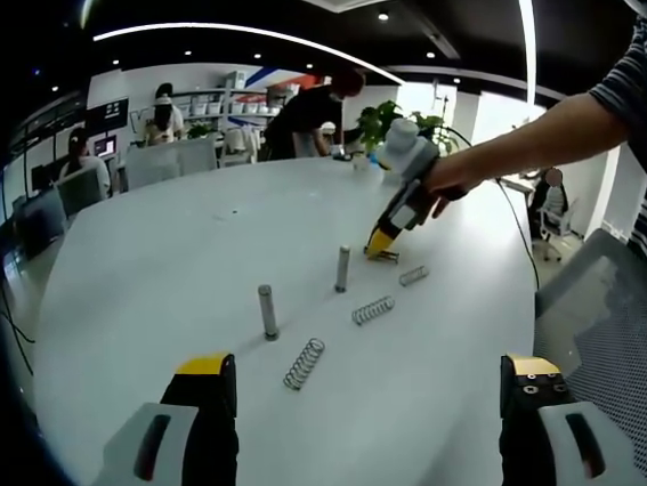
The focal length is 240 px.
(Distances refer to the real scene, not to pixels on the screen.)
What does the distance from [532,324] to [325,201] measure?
1.773 feet

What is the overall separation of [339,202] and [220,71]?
432.2cm

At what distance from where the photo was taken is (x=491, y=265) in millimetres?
369

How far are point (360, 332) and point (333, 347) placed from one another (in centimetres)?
3.4

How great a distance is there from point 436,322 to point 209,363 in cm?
24.2

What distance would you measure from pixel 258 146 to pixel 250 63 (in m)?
2.258

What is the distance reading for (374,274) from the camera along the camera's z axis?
0.332 meters

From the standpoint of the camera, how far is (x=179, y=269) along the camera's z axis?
312mm

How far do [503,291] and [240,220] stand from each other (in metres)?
0.509

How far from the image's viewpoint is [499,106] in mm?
2761

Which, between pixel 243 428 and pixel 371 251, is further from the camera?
pixel 371 251

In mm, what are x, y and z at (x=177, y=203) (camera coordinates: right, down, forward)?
(-413, -112, 582)

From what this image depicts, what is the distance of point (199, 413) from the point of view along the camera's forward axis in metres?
0.060

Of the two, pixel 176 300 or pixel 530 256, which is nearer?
pixel 176 300

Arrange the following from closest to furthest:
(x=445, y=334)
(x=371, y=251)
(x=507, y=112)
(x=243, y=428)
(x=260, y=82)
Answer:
(x=243, y=428), (x=445, y=334), (x=371, y=251), (x=507, y=112), (x=260, y=82)

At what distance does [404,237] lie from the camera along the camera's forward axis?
1.487ft

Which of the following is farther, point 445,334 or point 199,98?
point 199,98

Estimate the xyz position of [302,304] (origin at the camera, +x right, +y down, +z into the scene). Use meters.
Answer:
(-0.024, 0.069, 0.270)

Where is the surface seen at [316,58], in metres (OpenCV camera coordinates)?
(-0.283, -3.619, 3.741)

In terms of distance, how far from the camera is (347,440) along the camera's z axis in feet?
0.426

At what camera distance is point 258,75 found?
140.42 inches

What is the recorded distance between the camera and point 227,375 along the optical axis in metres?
0.087

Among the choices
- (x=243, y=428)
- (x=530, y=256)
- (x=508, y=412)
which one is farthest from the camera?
(x=530, y=256)
